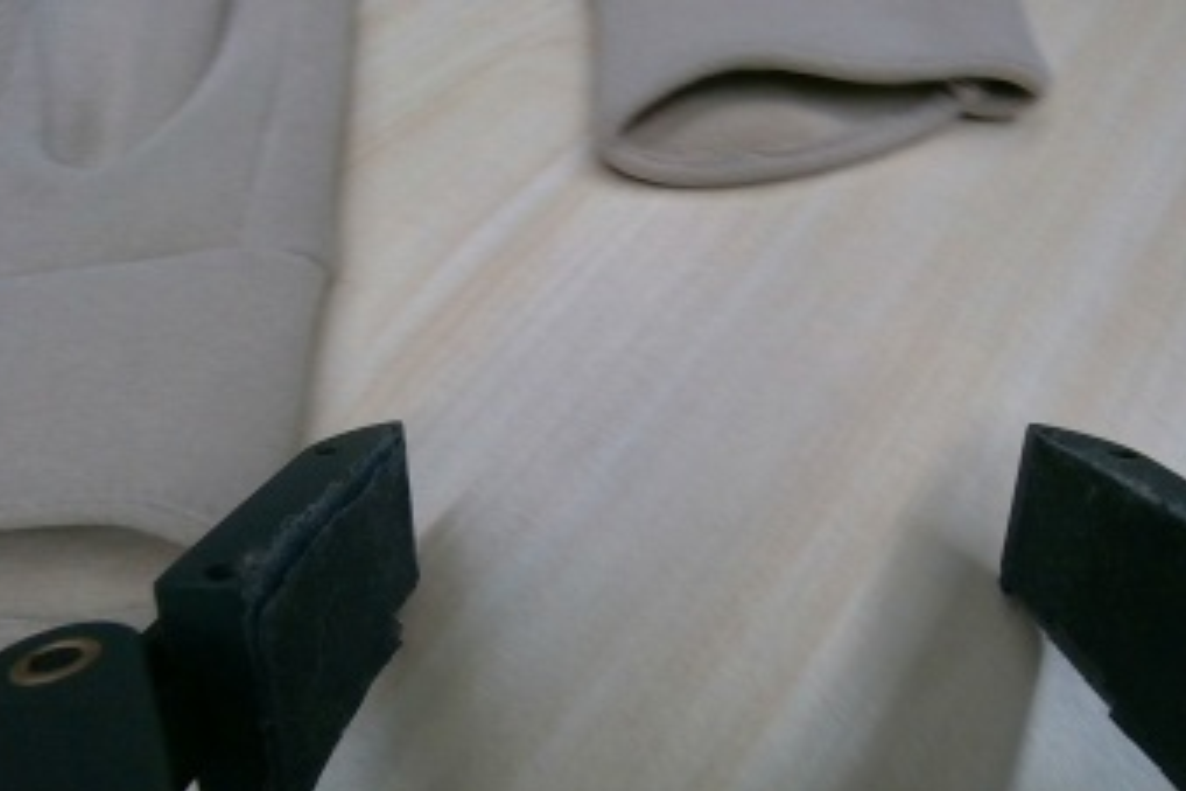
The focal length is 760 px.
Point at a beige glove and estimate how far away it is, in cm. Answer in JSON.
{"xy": [753, 89], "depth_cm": 14.9}
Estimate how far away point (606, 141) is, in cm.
14.0
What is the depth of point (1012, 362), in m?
0.122
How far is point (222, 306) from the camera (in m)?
0.115
